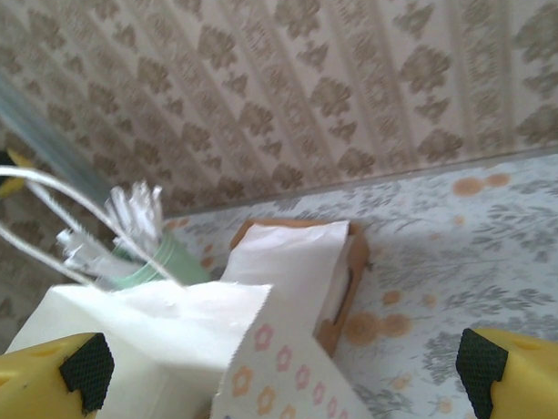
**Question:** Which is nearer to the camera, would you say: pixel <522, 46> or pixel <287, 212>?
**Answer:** pixel <522, 46>

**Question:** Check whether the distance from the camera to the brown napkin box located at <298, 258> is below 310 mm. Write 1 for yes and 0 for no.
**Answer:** 0

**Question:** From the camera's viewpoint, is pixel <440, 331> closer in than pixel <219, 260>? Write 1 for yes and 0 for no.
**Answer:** 1

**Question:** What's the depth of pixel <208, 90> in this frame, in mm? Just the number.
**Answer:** 617

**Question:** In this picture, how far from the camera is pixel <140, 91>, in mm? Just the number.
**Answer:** 655

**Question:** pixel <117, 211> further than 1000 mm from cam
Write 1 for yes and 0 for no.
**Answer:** 0

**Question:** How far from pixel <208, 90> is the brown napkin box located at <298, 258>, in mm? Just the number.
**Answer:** 331

